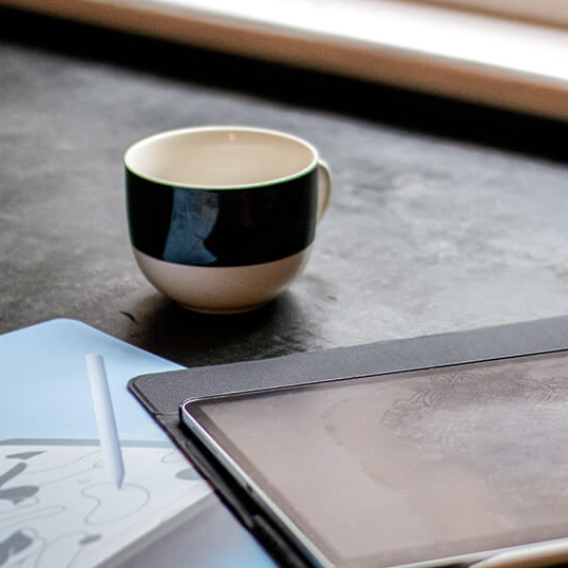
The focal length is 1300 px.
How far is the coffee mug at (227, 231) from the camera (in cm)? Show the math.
Opposite edges: (125, 203), (328, 203)
Actual size ≈ 11.8 cm
Apparent size = 328 - 125 = 203 px
Distance = focal length · actual size / apparent size = 1300 · 11.8 / 203 = 75.6 cm
